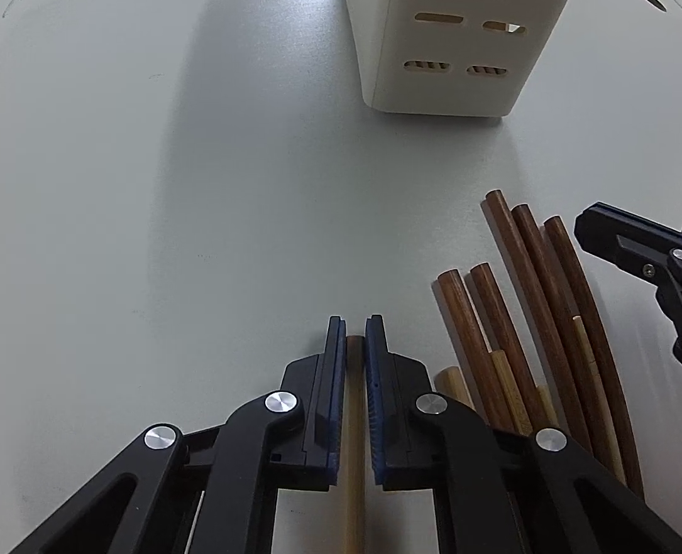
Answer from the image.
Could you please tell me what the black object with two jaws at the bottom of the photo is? It is a robotic or hand-held gripper.
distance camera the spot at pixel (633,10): 25.3 cm
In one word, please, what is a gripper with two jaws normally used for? Grasping
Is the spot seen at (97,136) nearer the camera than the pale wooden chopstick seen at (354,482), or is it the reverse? the pale wooden chopstick
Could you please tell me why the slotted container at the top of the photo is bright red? The slotted container is actually white or off-white, not bright red.
